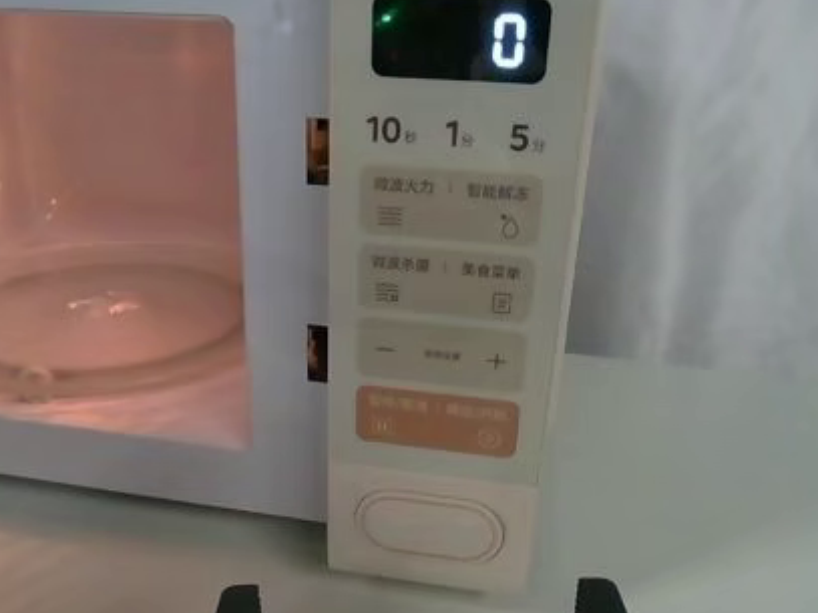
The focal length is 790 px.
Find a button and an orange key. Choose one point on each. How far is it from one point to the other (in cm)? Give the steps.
Button: at (429, 531), depth ≈ 30.5 cm
Orange key: at (437, 423), depth ≈ 28.6 cm
Offset across the image ≈ 4.4 cm
Depth offset = 30.5 - 28.6 = 1.9 cm
Total distance = √(offset across the image² + depth offset²) = √(4.4² + 1.9²) = 4.8 cm
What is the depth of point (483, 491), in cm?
29.3
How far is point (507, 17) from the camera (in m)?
0.231
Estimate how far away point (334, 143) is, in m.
0.255
